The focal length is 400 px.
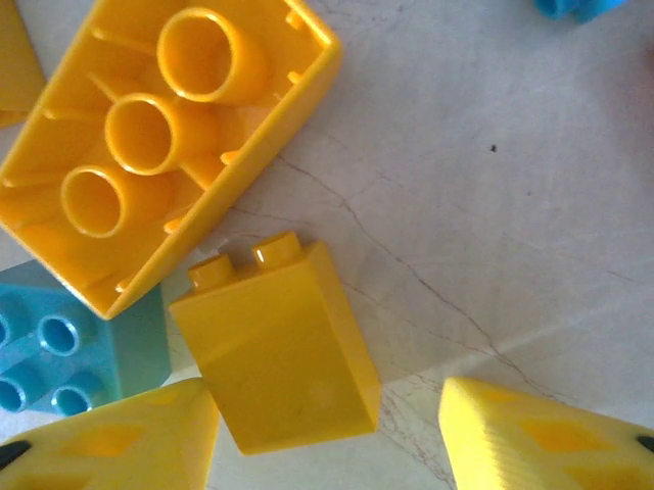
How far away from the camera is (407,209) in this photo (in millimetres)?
82

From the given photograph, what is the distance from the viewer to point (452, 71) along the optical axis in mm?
73

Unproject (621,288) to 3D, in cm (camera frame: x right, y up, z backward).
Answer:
(5.9, -0.8, -7.8)

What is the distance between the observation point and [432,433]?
95mm

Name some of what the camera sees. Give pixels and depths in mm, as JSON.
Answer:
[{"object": "big yellow brick", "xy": [169, 143], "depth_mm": 70}, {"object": "light blue brick", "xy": [61, 352], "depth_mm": 79}, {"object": "small yellow brick", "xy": [276, 342], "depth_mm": 78}]

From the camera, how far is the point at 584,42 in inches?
2.68

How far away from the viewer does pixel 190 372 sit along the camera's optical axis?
103 mm

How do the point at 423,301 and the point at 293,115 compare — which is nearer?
the point at 293,115

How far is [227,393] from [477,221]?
0.204ft

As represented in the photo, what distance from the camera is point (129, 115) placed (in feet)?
0.216

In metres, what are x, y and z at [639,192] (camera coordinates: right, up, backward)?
(0.058, 0.010, -0.073)

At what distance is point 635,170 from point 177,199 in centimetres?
8.6

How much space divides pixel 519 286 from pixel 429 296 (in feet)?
0.059

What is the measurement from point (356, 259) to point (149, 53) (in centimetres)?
5.4

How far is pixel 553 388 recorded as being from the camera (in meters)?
0.086

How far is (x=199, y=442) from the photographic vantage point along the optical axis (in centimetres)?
8.0
